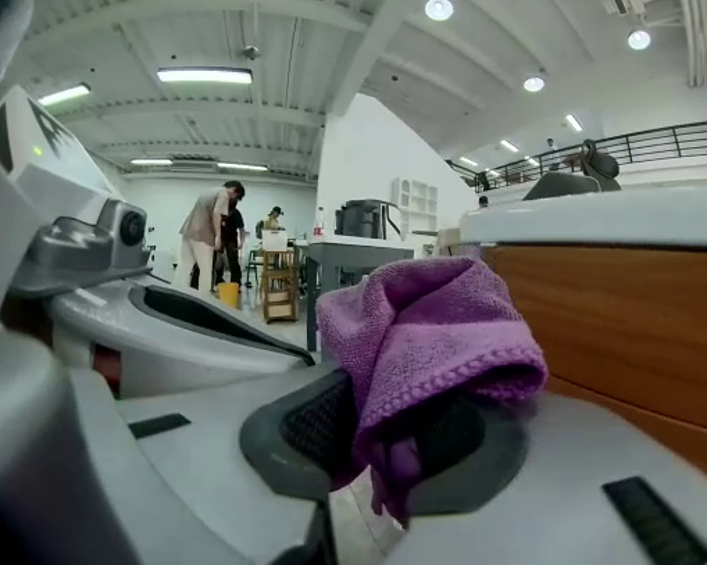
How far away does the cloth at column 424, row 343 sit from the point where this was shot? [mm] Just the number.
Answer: 79
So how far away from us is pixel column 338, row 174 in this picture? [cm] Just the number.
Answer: 295.9
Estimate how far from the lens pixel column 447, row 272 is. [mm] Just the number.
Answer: 96
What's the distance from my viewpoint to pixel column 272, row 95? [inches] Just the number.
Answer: 93.6
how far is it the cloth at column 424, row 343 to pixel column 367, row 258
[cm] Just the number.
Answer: 75.9
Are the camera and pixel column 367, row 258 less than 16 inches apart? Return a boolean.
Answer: False
